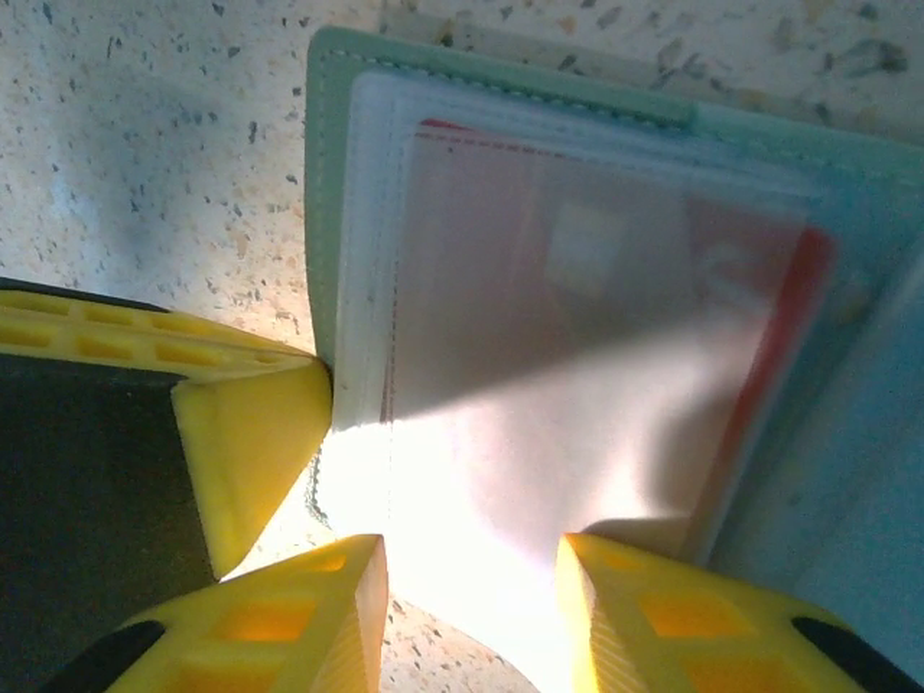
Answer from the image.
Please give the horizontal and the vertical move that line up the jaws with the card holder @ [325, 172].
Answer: left by 2.5 cm and up by 5.7 cm
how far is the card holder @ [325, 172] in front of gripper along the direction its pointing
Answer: 3.1 cm
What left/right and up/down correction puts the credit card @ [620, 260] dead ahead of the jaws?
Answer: right by 1.8 cm and up by 5.1 cm
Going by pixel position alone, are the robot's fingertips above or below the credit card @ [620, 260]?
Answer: below
